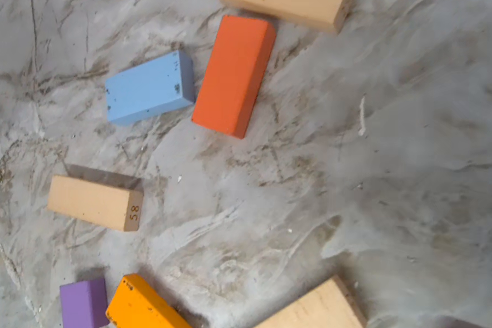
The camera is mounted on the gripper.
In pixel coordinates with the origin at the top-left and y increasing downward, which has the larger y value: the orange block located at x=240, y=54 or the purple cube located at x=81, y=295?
the purple cube
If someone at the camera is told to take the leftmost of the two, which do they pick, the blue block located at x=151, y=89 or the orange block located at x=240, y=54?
the blue block
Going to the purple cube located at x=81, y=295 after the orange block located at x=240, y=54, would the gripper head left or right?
left
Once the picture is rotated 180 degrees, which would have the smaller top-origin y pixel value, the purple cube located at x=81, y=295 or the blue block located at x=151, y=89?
the purple cube
